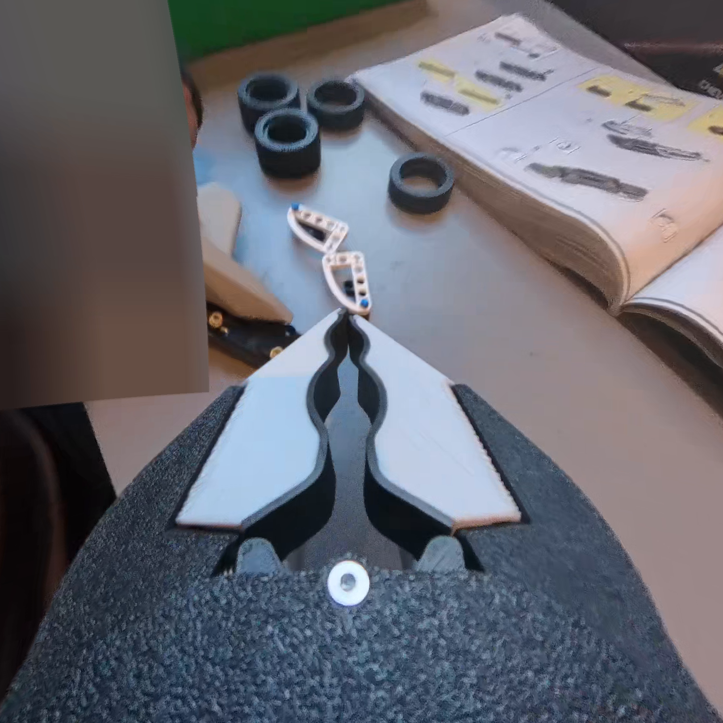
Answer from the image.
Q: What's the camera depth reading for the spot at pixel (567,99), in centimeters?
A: 26.9
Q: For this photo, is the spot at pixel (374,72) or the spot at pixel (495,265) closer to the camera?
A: spot at pixel (495,265)
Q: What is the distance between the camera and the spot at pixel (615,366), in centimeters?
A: 19.9
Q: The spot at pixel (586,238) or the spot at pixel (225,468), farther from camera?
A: spot at pixel (586,238)
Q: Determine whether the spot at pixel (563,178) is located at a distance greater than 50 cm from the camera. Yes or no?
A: No.
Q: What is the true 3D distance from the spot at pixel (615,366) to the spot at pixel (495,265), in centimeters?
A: 8.6
